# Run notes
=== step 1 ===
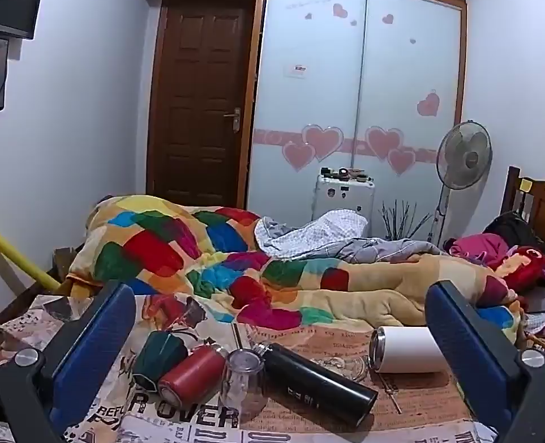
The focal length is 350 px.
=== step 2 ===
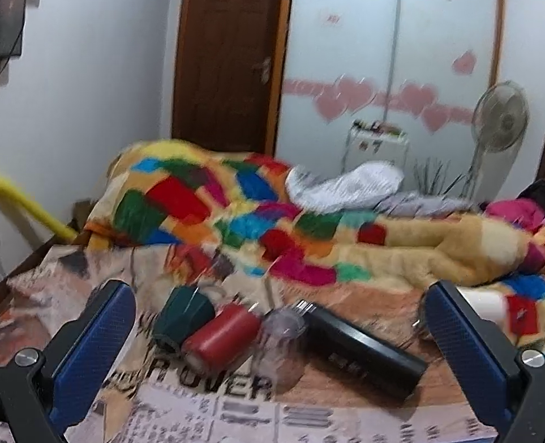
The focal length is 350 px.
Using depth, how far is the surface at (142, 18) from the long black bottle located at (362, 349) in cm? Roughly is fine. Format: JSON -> {"value_cm": 252}
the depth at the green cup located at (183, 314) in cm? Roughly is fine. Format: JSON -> {"value_cm": 44}
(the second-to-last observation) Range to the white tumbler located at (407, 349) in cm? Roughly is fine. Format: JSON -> {"value_cm": 51}
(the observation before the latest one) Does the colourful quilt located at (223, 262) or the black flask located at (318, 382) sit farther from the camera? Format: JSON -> {"value": "colourful quilt"}
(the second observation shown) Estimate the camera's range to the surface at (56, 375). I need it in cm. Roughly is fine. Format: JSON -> {"value_cm": 7}
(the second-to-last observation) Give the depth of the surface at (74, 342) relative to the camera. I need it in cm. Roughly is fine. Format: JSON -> {"value_cm": 8}
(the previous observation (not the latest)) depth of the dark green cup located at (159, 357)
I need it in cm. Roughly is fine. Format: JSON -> {"value_cm": 48}
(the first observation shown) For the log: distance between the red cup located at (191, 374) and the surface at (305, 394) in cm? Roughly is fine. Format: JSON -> {"value_cm": 17}
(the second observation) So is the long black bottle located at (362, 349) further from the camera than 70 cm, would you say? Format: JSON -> {"value": false}
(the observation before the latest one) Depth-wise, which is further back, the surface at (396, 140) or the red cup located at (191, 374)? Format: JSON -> {"value": "surface at (396, 140)"}
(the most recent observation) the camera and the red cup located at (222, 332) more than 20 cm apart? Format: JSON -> {"value": true}
